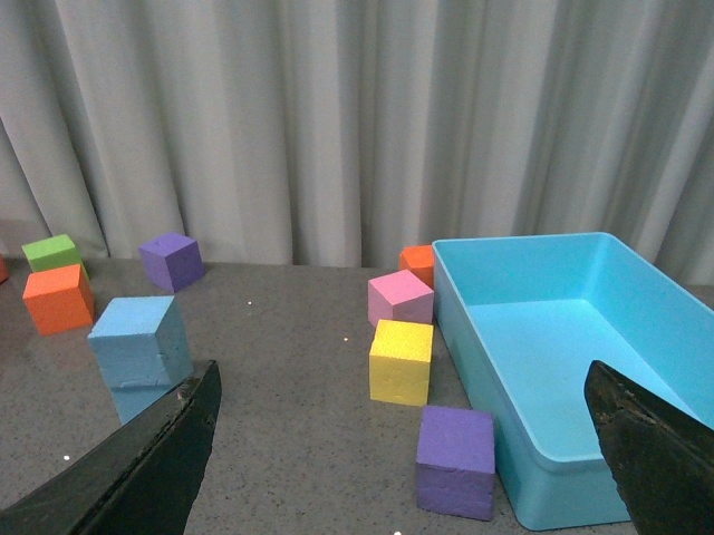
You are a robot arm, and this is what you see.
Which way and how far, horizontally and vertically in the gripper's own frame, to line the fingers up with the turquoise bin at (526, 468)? right by 0.112 m, down by 0.210 m
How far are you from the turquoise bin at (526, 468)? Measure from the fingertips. 0.271 m
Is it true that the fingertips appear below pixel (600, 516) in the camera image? no
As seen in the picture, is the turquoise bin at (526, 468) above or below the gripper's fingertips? below
